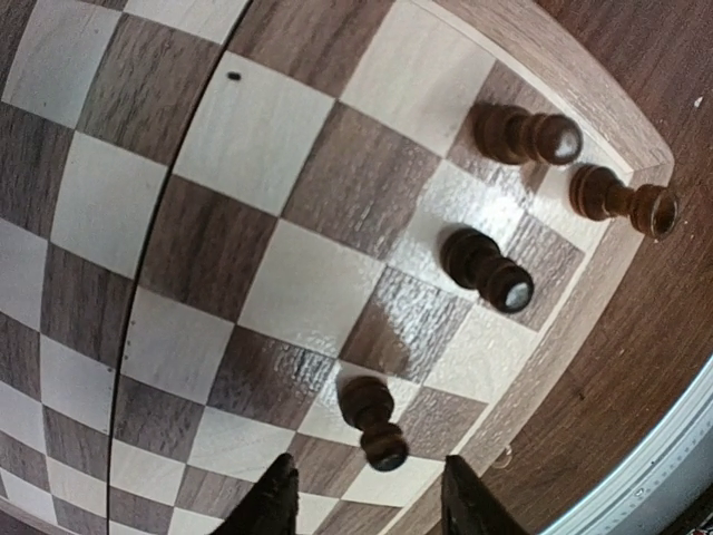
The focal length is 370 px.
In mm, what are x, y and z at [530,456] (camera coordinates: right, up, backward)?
(92, -100, -182)

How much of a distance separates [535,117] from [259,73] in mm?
61

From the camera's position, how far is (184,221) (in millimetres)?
82

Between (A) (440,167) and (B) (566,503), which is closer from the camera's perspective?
(A) (440,167)

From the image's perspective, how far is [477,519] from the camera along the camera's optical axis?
6.2 centimetres

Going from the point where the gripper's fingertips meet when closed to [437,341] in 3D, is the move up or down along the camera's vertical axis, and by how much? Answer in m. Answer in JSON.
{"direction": "up", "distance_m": 0.034}

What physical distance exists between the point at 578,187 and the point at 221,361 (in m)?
0.113

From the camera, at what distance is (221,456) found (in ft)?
0.362

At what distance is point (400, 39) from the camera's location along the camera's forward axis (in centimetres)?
7.6

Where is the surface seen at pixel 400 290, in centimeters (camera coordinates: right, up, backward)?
(0.9, -0.3, -10.0)

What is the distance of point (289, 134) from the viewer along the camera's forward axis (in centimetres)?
8.0

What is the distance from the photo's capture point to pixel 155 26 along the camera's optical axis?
6.4 cm

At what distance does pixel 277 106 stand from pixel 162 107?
0.091 ft

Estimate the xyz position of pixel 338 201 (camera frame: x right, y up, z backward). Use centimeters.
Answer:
(-0.7, 1.8, -8.8)

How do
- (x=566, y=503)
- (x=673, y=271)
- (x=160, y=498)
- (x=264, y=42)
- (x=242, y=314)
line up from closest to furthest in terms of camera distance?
(x=264, y=42) → (x=242, y=314) → (x=160, y=498) → (x=673, y=271) → (x=566, y=503)

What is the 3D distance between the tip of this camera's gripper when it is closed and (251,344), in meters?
0.048

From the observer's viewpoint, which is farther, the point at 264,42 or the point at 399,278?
the point at 399,278

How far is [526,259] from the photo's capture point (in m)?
0.104

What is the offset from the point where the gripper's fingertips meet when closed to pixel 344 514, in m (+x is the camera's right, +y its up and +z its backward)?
(-0.010, -0.044, -0.041)

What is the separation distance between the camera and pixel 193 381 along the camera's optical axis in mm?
98

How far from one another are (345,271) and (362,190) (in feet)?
0.069

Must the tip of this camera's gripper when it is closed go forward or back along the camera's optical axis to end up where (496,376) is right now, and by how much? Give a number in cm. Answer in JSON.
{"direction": "forward", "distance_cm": 2.6}

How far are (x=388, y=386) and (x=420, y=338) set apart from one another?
0.060 ft

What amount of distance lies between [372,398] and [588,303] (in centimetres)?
8.2

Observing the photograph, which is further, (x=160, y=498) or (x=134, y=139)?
(x=160, y=498)

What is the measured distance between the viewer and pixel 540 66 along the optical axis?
83 millimetres

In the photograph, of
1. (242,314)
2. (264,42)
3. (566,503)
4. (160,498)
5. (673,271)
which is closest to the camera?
(264,42)
